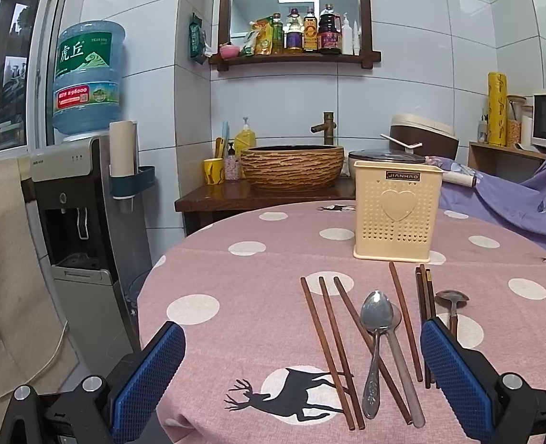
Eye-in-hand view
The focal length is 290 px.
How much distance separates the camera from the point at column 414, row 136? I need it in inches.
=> About 40.3 in.
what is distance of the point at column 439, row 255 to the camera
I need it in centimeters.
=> About 45.7 cm.
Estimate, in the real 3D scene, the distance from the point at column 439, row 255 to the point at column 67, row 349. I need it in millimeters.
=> About 1294 mm.
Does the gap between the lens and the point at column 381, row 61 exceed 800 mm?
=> Yes.
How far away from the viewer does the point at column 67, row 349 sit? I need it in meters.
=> About 0.889 m.
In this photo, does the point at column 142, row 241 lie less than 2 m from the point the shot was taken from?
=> Yes.
